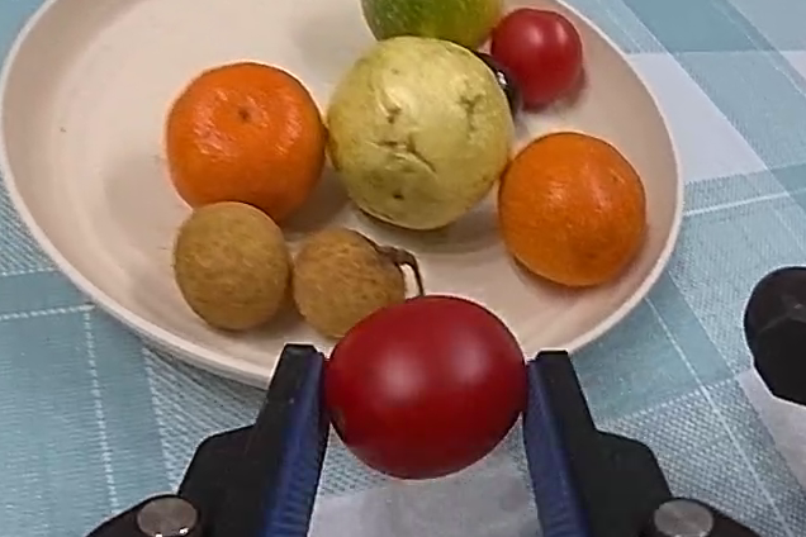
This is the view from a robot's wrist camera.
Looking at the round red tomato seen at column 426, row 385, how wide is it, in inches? 1.2
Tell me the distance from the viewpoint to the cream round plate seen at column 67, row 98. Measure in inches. 8.5
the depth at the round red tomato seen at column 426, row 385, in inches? 4.3
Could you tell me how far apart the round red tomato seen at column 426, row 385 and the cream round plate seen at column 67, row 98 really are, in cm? 15.9
